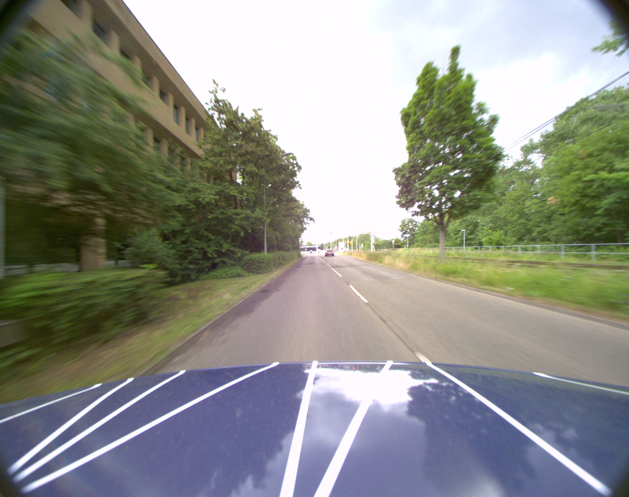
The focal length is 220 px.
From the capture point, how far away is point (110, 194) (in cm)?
431

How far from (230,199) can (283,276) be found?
5959 millimetres

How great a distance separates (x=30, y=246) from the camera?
14.6 feet

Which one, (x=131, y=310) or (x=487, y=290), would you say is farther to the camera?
(x=487, y=290)

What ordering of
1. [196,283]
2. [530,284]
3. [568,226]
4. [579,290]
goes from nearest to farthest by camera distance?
1. [579,290]
2. [530,284]
3. [196,283]
4. [568,226]

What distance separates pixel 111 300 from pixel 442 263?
13.0m

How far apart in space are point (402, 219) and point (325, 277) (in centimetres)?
6315

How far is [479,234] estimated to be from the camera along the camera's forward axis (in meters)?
35.0

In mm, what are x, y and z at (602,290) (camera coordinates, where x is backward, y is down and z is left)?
(-4800, 854, -6222)

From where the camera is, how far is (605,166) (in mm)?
15890

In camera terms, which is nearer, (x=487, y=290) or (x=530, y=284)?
(x=530, y=284)

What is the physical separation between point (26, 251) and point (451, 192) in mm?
13500

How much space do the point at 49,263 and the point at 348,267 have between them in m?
16.6

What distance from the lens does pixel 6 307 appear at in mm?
2660

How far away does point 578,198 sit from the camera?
17026 mm

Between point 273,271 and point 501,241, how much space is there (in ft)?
102

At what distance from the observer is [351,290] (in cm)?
883

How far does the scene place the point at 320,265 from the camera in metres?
22.4

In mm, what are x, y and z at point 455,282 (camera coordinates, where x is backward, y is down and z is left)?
(-8796, 1255, -5581)

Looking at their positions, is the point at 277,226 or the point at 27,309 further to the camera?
the point at 277,226

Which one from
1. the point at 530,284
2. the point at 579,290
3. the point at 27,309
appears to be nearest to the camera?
the point at 27,309

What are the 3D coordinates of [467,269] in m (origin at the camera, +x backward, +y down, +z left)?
(-9.86, 0.82, -6.80)

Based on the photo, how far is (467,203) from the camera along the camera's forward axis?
10.4 metres
